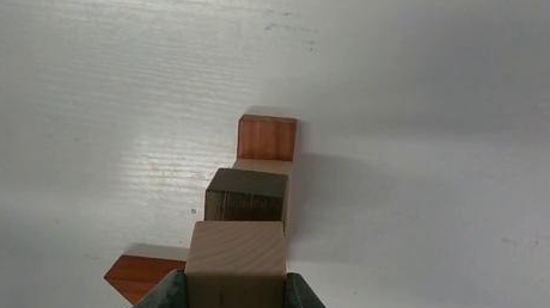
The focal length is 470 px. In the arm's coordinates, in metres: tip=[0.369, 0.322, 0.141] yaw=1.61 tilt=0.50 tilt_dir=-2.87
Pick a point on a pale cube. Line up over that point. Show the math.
Pale cube: pixel (238, 265)
Going straight down, the gripper lands at: (236, 283)
Error right in the picture ≈ 0.001 m
Error up in the picture ≈ 0.010 m
Picture right, in the arm's axes = (cos(yaw), sin(yaw)) = (cos(1.61), sin(1.61)) = (-0.039, 0.999)
Picture up, in the arm's axes = (-sin(yaw), cos(yaw)) = (-0.999, -0.039)
Move = error right × picture right + error up × picture up = 0.001 × (-0.039, 0.999) + 0.010 × (-0.999, -0.039) = (-0.010, 0.001) m
New position = tip + move = (0.369, 0.322) + (-0.010, 0.001) = (0.359, 0.323) m
Length of the move = √((-0.010)² + 0.001²) = 0.010 m
Lined up before the move (within 0.02 m)? 0.010 < 0.02, so yes
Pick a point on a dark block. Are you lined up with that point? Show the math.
Dark block: pixel (246, 195)
Going straight down, the gripper lands at: (236, 283)
Error right in the picture ≈ -0.002 m
Error up in the picture ≈ 0.017 m
Picture right, in the arm's axes = (cos(yaw), sin(yaw)) = (cos(1.61), sin(1.61)) = (-0.039, 0.999)
Picture up, in the arm's axes = (-sin(yaw), cos(yaw)) = (-0.999, -0.039)
Move = error right × picture right + error up × picture up = -0.002 × (-0.039, 0.999) + 0.017 × (-0.999, -0.039) = (-0.017, -0.003) m
New position = tip + move = (0.369, 0.322) + (-0.017, -0.003) = (0.352, 0.319) m
Length of the move = √((-0.017)² + (-0.003)²) = 0.017 m
Lined up (within 0.02 m)? 0.017 < 0.02, so yes
